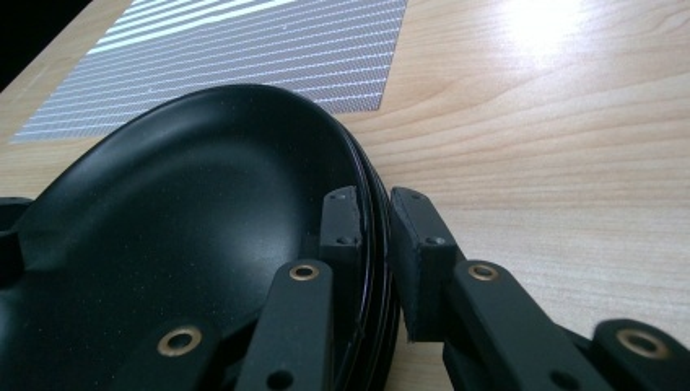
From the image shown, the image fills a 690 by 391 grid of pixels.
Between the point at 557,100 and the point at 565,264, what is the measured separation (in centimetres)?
8.5

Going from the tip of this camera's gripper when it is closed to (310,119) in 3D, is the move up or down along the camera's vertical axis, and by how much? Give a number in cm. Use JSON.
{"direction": "up", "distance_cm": 4.3}

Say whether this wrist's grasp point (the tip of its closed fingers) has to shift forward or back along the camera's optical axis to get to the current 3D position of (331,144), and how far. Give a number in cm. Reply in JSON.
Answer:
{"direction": "forward", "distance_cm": 3.5}

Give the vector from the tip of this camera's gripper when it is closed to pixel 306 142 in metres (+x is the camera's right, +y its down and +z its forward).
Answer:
(-0.026, -0.033, 0.051)

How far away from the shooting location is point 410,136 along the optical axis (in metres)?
0.19

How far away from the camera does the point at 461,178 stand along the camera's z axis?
0.549 ft

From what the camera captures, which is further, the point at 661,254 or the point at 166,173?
the point at 166,173

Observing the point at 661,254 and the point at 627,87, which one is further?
the point at 627,87

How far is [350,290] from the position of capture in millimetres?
77

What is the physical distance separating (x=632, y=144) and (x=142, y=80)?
0.40 metres

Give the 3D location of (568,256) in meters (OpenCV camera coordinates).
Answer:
(0.085, 0.023, 0.133)

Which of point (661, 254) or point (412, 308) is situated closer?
point (412, 308)

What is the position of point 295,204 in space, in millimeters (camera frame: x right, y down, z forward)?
(-22, 4, 161)

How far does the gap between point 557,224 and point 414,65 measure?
0.13 metres

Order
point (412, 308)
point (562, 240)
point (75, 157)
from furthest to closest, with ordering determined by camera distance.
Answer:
point (75, 157)
point (562, 240)
point (412, 308)

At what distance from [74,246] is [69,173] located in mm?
43

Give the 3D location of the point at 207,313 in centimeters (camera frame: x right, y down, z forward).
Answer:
(-6.0, 5.2, 15.5)

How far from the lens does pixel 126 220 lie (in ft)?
0.65

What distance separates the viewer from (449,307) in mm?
71

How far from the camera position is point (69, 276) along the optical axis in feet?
0.61

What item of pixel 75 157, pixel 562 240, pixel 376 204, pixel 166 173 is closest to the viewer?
pixel 376 204

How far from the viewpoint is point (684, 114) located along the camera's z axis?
14.5cm

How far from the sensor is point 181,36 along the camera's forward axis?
383 mm

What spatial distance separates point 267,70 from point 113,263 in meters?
0.17

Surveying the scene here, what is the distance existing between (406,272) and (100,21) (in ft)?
2.16

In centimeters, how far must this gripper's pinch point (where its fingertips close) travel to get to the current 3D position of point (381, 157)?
8.6

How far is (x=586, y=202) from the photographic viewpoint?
141 mm
